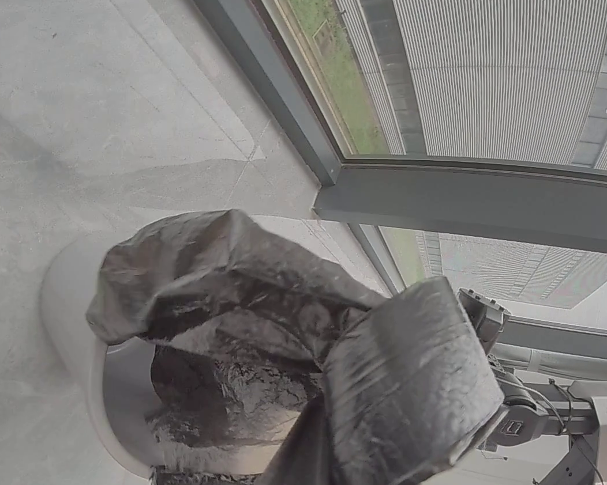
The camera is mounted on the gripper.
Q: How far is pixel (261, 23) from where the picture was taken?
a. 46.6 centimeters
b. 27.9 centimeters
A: a
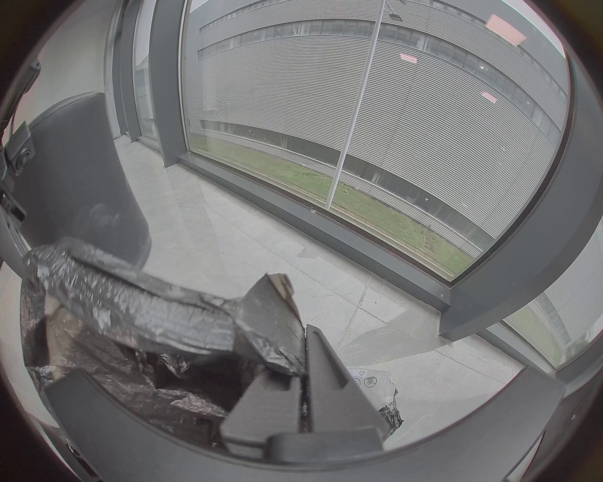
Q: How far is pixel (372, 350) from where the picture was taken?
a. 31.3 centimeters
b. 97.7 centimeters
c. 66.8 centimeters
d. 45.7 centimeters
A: a
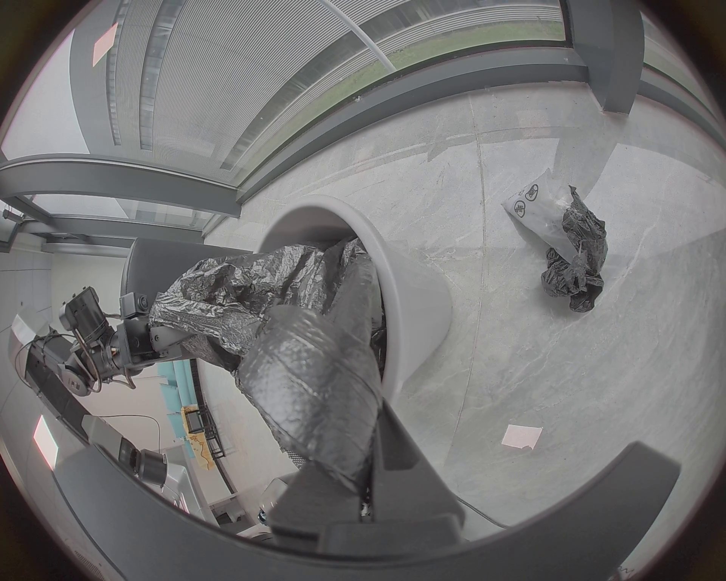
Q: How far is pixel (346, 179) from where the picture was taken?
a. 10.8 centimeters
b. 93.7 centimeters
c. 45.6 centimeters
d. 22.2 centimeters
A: c
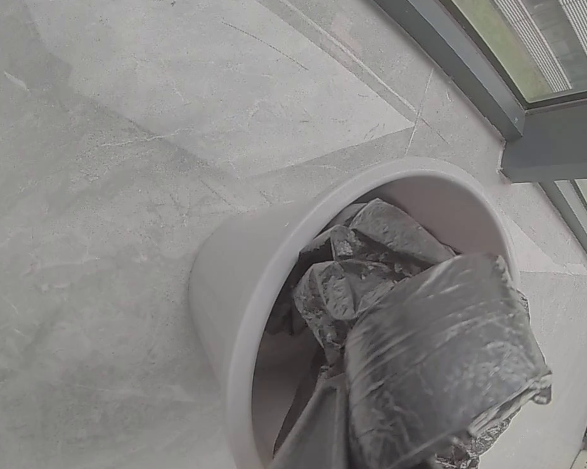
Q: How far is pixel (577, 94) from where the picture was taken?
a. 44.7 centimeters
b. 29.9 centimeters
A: a
